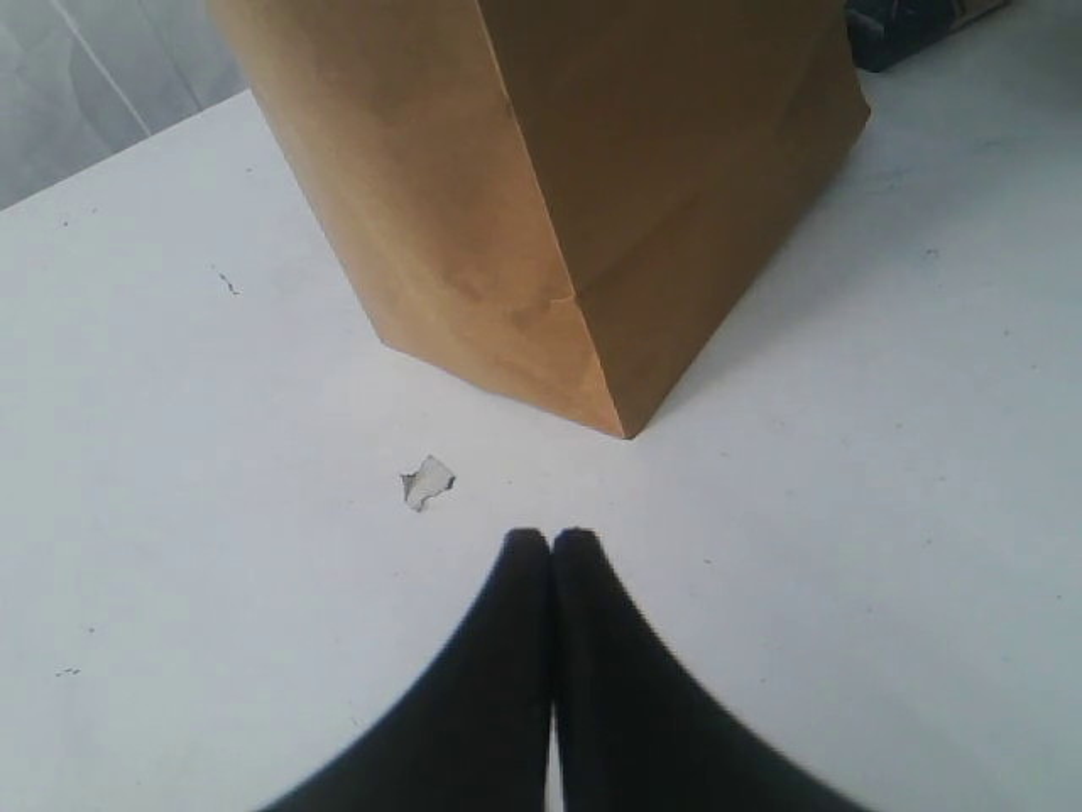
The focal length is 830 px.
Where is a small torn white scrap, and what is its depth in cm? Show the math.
Location: (433, 477)
Endpoints: (404, 500), (446, 466)
Apparent size = √((446 - 404)² + (500 - 466)²) = 54 px
Real size ≈ 2.0 cm
Distance from the camera = focal length × real size / apparent size = 830 × 2.0 / 54 = 30.7 cm
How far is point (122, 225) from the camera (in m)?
0.547
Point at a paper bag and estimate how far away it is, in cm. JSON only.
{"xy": [550, 185], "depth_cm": 23.7}
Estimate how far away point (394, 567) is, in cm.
29.2
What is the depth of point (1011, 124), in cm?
38.5
